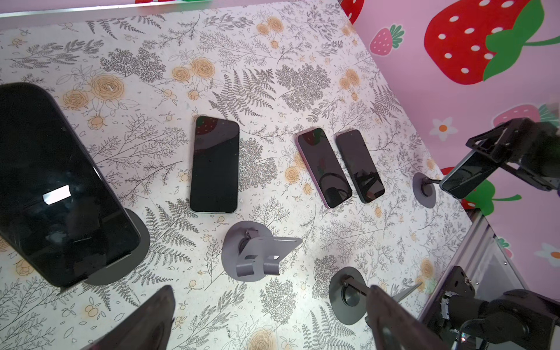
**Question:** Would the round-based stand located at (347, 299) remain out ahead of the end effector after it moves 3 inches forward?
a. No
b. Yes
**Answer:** b. Yes

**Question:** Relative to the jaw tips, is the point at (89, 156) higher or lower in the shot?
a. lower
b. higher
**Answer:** b. higher

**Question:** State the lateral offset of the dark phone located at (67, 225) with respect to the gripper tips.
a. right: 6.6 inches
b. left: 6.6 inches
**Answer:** b. left: 6.6 inches

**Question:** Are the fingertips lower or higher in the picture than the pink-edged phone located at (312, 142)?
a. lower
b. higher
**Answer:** a. lower

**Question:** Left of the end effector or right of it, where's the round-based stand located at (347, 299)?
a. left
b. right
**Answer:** b. right

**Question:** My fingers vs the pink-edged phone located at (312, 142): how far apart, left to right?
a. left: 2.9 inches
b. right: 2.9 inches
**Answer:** b. right: 2.9 inches

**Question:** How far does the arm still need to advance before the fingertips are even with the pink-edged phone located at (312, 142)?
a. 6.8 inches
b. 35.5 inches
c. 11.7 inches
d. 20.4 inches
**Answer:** c. 11.7 inches

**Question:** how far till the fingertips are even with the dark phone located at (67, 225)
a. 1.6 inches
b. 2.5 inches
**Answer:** b. 2.5 inches

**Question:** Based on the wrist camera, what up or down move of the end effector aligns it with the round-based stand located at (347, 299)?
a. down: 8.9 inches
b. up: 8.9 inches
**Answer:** a. down: 8.9 inches

